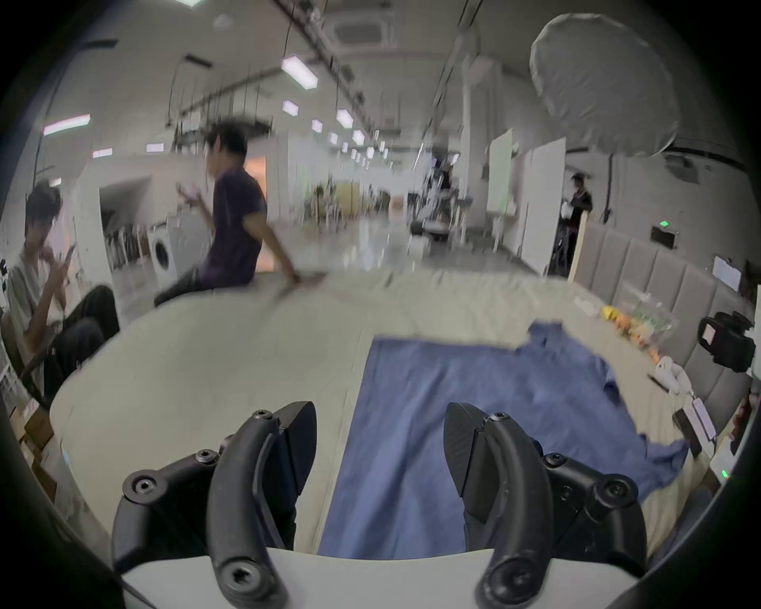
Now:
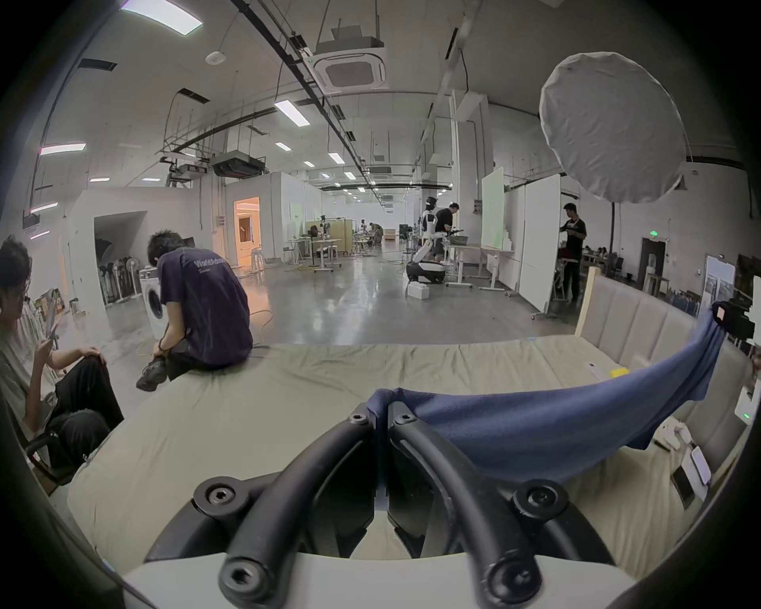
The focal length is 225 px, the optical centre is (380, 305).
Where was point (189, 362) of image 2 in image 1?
[191, 283]
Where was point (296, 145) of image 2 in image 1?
[303, 105]
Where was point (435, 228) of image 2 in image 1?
[440, 187]
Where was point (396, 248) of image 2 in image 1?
[403, 215]
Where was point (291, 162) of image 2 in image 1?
[298, 125]
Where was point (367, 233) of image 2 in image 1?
[374, 198]
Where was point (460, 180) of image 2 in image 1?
[470, 144]
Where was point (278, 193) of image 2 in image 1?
[285, 155]
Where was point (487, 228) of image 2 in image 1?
[493, 193]
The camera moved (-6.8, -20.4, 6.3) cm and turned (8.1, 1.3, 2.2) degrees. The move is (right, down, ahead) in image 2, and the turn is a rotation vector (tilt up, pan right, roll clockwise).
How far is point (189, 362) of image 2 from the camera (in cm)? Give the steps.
Same point in image 1: (191, 283)
Lens distortion: too large to triangulate
Depth by eye: about 72.9 cm
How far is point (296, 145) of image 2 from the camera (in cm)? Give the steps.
Same point in image 1: (303, 105)
Lens distortion: too large to triangulate
Depth by eye: about 571.4 cm
